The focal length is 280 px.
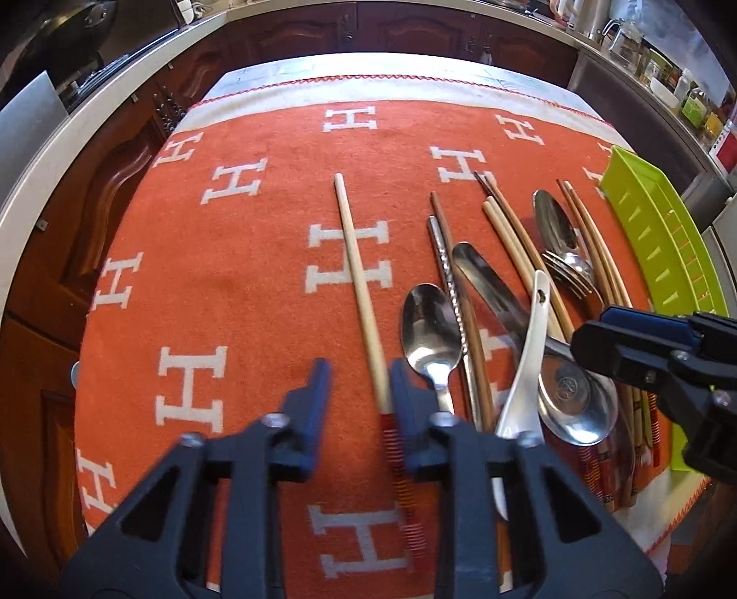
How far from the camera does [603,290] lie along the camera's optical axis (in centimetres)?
13.2

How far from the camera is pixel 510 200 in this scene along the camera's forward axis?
0.177 m

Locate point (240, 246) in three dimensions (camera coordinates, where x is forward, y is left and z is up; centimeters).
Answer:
(16.0, 7.3, 2.6)

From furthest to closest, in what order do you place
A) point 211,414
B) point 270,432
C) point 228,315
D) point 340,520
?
point 228,315 → point 211,414 → point 340,520 → point 270,432

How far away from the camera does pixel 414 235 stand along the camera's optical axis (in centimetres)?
16.2

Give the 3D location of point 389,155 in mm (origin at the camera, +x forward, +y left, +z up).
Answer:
(195, -21, 100)

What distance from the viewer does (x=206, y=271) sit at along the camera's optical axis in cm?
15.3

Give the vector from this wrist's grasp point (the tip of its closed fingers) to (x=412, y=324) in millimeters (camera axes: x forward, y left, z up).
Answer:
(3, -25, 18)

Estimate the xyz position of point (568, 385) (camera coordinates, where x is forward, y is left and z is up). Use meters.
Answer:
(0.109, -0.105, -0.049)

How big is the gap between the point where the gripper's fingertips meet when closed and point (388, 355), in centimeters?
1.4

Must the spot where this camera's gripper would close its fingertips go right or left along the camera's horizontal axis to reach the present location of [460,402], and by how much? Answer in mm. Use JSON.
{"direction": "right", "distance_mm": 47}

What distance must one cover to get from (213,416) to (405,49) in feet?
2.969

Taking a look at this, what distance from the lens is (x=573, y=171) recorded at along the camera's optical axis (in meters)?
0.200

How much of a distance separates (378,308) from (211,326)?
0.091 m

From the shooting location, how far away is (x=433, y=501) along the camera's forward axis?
100 millimetres

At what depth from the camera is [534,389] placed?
0.111m

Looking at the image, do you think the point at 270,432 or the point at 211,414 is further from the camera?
the point at 211,414

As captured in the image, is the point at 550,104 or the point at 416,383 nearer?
the point at 416,383

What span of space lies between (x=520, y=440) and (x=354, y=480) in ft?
0.249

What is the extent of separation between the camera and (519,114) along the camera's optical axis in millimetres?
242

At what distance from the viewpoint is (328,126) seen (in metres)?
0.215

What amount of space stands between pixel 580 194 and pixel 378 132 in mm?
187

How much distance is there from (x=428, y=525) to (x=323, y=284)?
0.134 m

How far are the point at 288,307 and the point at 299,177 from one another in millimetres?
98

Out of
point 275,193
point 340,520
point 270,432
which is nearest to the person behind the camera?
point 270,432

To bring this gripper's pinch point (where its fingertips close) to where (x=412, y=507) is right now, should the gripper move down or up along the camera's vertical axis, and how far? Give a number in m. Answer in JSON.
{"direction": "down", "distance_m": 0.064}

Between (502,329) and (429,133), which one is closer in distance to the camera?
(502,329)
